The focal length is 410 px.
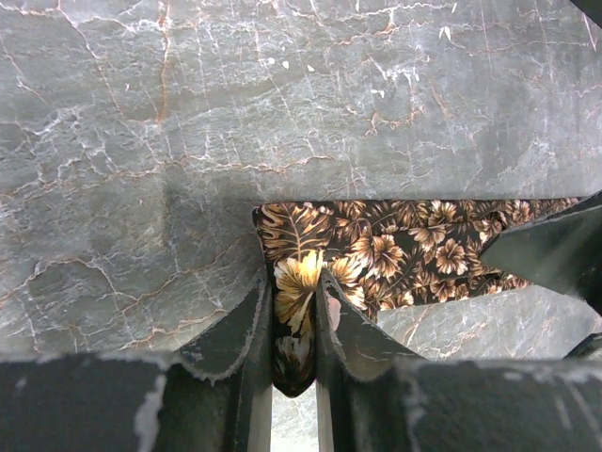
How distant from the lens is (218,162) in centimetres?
15.8

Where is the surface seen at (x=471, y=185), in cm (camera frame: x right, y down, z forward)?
(11.2, -2.7, 26.6)

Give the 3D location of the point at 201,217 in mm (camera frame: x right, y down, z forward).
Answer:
(-38, -3, 155)

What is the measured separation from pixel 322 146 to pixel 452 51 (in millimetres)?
122

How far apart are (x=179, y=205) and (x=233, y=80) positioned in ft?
0.178

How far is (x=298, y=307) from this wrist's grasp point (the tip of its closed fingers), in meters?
0.027

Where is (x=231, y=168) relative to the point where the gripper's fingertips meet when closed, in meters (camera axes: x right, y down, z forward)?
(-0.025, -0.042, 0.013)

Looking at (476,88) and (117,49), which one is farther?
(476,88)

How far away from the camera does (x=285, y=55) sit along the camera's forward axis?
0.174 metres

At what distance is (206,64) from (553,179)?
31.3 centimetres

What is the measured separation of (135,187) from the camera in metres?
0.141

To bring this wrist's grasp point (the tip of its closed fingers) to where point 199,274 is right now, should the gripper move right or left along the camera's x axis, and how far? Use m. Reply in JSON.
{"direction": "left", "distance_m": 0.037}

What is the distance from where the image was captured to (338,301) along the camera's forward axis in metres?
0.107

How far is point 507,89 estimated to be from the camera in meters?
0.287

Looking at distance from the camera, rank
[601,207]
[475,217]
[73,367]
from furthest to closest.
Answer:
1. [475,217]
2. [601,207]
3. [73,367]

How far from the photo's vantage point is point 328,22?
187 millimetres

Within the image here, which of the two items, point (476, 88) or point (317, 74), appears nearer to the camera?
point (317, 74)

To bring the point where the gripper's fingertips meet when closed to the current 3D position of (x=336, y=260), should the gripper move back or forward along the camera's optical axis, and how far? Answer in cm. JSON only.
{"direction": "forward", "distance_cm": 3.7}

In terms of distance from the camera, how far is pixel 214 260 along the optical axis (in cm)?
16.0

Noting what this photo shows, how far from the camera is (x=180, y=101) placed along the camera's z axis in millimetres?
148

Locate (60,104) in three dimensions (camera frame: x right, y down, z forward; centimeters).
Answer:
(-7.5, -3.8, 12.6)

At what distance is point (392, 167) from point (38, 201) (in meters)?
0.163

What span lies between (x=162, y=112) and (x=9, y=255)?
6.7cm

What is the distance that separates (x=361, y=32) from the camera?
20.0 cm

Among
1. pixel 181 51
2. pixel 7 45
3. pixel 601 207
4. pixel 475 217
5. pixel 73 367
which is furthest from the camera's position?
pixel 475 217

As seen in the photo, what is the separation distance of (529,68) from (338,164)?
20.9 cm

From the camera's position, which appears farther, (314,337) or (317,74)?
(317,74)
